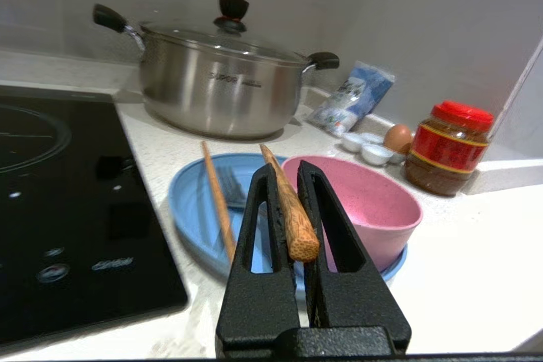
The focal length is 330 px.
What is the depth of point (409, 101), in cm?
56.4
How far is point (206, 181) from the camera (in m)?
0.306
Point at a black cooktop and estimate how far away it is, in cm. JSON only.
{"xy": [18, 200], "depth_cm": 23.8}
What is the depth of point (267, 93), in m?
0.431
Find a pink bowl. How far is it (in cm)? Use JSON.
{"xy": [369, 200], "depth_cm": 29.1}
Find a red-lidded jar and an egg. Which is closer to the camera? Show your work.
Red-lidded jar: at (448, 148), depth ≈ 40.8 cm
Egg: at (397, 136), depth ≈ 50.5 cm
Comparison: 40.8 < 50.5
Closer: red-lidded jar
